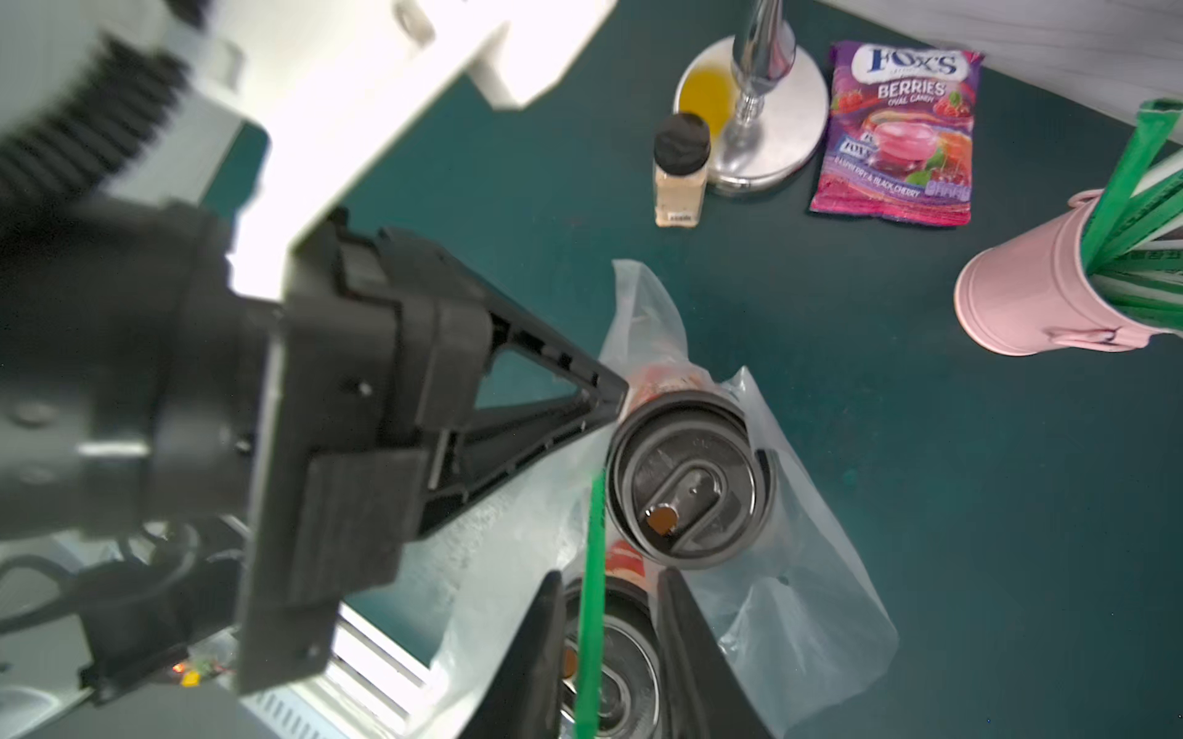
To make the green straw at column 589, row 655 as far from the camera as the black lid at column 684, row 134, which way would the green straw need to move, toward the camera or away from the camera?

Away from the camera

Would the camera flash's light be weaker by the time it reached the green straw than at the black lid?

No

